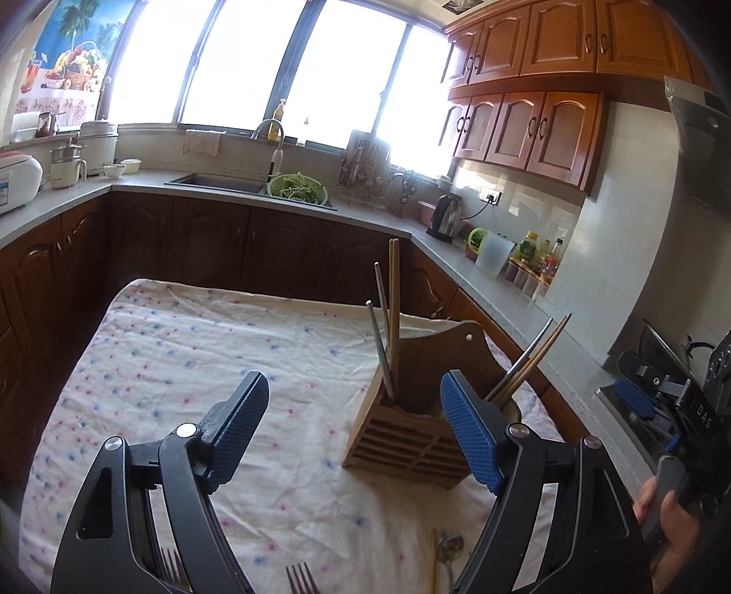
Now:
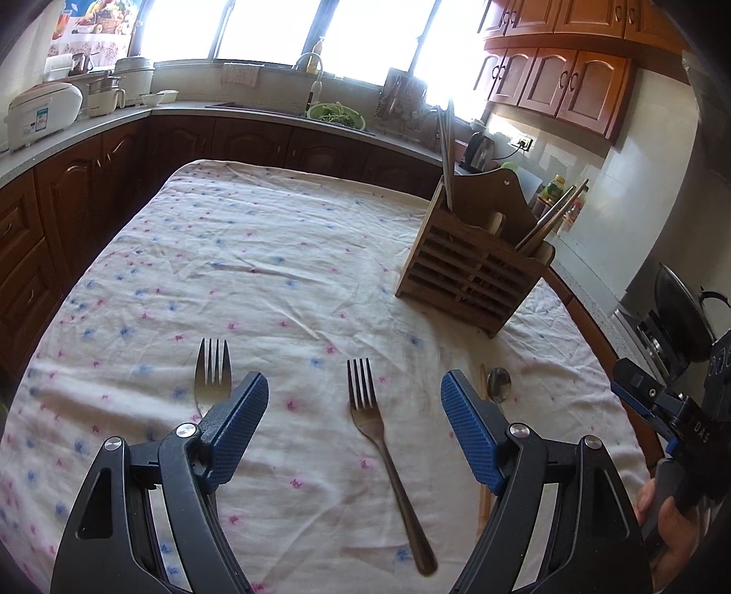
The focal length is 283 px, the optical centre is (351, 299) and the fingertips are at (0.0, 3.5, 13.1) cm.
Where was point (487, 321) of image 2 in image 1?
[443, 480]
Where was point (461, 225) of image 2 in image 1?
[406, 416]
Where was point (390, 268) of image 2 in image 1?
[338, 429]
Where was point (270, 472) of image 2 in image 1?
out of view
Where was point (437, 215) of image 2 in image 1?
[379, 411]
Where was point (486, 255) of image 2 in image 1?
[437, 438]
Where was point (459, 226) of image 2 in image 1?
[404, 418]
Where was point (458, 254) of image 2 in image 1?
[406, 439]
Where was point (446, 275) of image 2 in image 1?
[394, 454]
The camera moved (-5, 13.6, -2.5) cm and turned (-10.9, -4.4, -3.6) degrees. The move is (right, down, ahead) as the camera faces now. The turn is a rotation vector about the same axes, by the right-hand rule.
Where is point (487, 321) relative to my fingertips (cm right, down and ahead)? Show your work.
In image 1: (443, 480)
Lens distortion: too large to triangulate
Depth by eye ≈ 31.7 cm
Right of the camera ≈ 16.7 cm
Down from the camera ≈ 2.6 cm
Offset = (right, down, depth) − fingertips = (16.7, 2.6, 31.7) − (0.0, 3.5, 13.1) = (16.7, -0.9, 18.6) cm
Would the fingertips close on that exact spot? no
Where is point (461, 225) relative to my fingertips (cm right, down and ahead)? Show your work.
In image 1: (406, 416)
Lens distortion: too large to triangulate
Depth by eye ≈ 26.3 cm
Right of the camera ≈ 11.0 cm
Down from the camera ≈ -7.5 cm
Offset = (right, down, depth) − fingertips = (11.0, -7.5, 26.3) − (0.0, 3.5, 13.1) = (11.0, -11.0, 13.2) cm
Would the fingertips close on that exact spot? no
